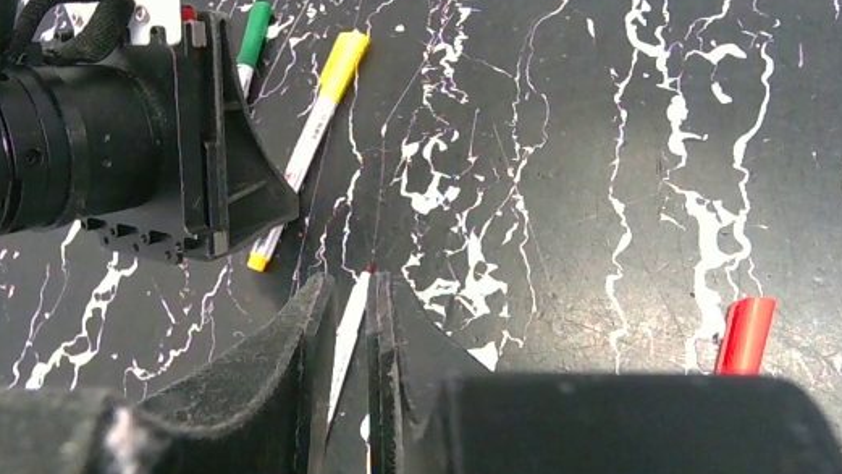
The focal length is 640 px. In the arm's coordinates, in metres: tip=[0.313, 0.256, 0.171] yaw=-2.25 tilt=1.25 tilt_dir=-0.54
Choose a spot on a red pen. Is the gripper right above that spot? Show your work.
Red pen: pixel (749, 319)
Going straight down, the gripper lands at: (492, 357)
Gap right in the image ≈ 0.104 m
Gap up in the image ≈ 0.008 m
Image right, in the arm's axes = (cos(yaw), sin(yaw)) = (cos(-2.25), sin(-2.25)) = (-0.628, -0.778)
Image up, in the arm's axes = (-sin(yaw), cos(yaw)) = (0.778, -0.628)
Move = gap right × image right + gap up × image up = 0.104 × (-0.628, -0.778) + 0.008 × (0.778, -0.628) = (-0.059, -0.086) m
New position = tip + move = (0.313, 0.256) + (-0.059, -0.086) = (0.254, 0.170) m
Length of the move = √((-0.059)² + (-0.086)²) = 0.104 m
Lined up (within 0.02 m)? 0.104 ≥ 0.02, so no
